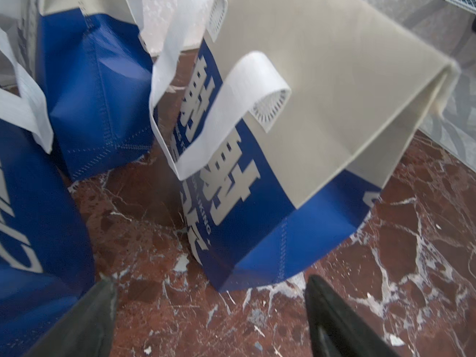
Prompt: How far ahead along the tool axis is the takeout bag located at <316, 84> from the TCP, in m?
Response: Close to 0.048 m.

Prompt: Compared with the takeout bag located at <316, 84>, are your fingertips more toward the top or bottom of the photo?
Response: The fingertips are closer to the bottom edge than the takeout bag located at <316, 84>.

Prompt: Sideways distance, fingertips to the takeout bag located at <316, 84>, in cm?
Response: Roughly 4.7 cm to the right for the takeout bag located at <316, 84>.

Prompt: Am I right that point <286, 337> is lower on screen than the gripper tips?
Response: Yes.

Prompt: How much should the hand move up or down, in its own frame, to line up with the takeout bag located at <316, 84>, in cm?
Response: For the arm to point straight at the takeout bag located at <316, 84>, its up/down shift in the end effector's frame is 6.3 cm up.

